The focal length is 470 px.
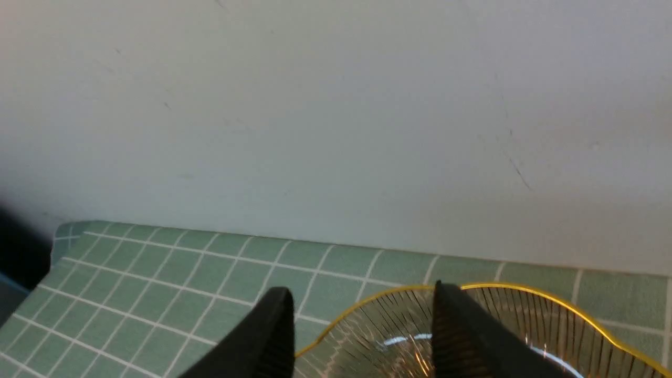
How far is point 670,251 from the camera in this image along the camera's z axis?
0.30 m

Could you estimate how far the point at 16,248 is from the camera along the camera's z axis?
74.7 cm

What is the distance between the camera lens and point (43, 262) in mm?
774
